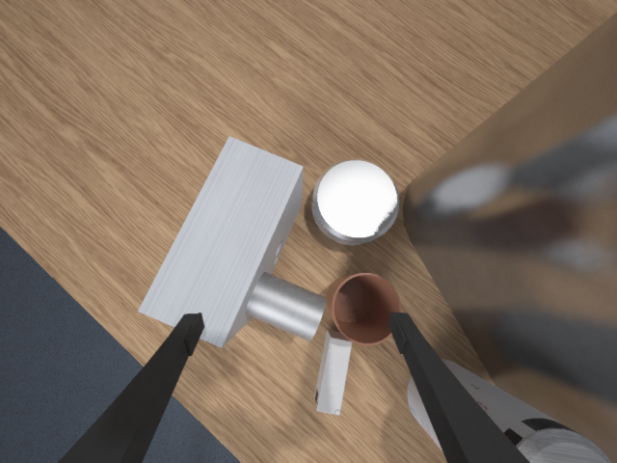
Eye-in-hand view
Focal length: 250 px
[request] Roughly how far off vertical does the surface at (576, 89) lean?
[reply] 0°
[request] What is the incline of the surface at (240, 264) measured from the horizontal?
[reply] 0°
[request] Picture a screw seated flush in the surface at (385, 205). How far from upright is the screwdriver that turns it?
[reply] 0°
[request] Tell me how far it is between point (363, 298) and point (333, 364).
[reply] 7 centimeters
